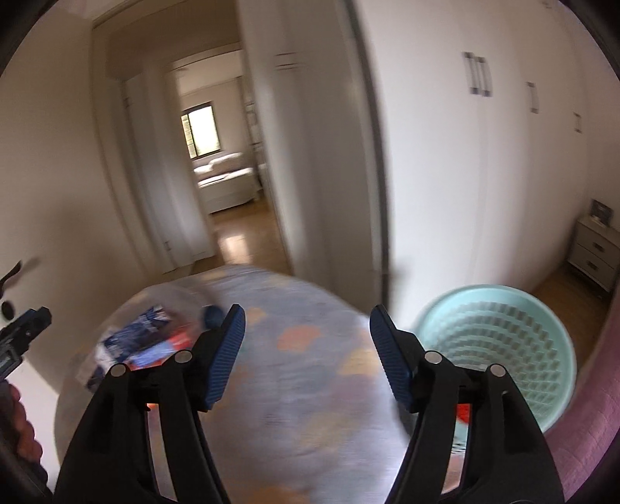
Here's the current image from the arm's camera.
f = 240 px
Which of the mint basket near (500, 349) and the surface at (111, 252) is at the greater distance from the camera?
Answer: The surface at (111, 252)
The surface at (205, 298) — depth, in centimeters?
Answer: 38.6 centimeters
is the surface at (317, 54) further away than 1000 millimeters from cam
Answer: No
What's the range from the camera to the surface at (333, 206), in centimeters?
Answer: 87.0 centimeters
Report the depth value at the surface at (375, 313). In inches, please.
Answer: 4.1 inches
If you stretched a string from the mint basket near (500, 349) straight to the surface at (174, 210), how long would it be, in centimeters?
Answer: 242.4 centimeters
